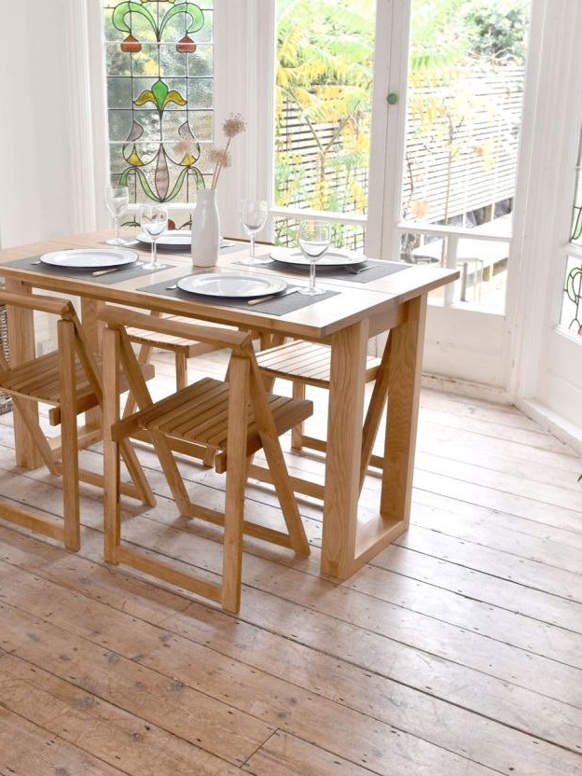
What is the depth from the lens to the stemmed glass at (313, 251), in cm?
265.2
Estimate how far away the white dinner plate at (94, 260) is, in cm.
304.1
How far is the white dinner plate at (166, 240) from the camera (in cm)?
327.1
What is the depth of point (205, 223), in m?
2.947
